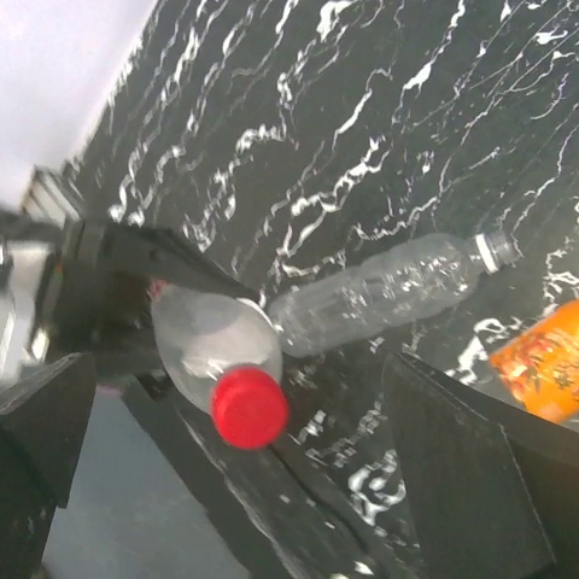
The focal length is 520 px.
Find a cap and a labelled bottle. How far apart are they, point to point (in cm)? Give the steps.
Cap: pixel (249, 401), depth ≈ 21.5 cm
Labelled bottle: pixel (216, 340), depth ≈ 26.7 cm
Gap across the image ≈ 2.6 cm
Depth gap = 26.7 − 21.5 = 5.2 cm
Distance = √(gap across the image² + depth gap²) = √(2.6² + 5.2²) = 5.8 cm
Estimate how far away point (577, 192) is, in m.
0.395
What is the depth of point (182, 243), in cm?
35.2
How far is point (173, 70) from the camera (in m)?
0.654
